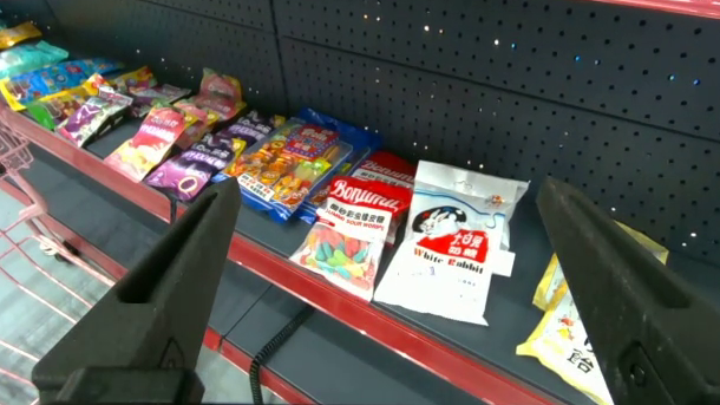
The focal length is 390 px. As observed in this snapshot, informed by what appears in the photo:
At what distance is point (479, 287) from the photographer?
479 millimetres

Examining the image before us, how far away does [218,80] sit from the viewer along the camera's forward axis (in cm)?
84.5

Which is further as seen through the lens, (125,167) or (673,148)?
(125,167)

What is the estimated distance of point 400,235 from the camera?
554 mm

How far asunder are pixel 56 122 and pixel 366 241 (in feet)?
2.34

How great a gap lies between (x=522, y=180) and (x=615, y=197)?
0.13 m

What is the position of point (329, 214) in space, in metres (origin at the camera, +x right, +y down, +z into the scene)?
(-0.043, 0.018, 0.559)

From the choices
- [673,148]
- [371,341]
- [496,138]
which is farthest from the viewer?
[371,341]

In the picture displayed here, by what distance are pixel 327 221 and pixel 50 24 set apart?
1.13 m

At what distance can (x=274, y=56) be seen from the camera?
0.72 metres

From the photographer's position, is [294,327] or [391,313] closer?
[391,313]

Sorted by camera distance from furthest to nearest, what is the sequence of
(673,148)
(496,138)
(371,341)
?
(371,341), (496,138), (673,148)

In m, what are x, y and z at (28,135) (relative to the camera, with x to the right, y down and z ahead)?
(-0.712, -0.145, 0.823)

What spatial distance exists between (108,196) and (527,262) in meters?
1.25

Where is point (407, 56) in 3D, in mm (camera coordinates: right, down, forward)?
(72, -220, 583)

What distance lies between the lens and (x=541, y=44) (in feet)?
1.58

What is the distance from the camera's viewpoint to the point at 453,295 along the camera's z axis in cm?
47.8

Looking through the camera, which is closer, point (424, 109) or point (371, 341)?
point (424, 109)

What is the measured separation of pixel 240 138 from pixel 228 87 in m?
0.18

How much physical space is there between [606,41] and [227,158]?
0.58 m

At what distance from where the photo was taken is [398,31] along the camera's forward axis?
56.4 centimetres

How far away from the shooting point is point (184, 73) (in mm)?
902

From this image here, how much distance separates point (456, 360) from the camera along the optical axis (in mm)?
452
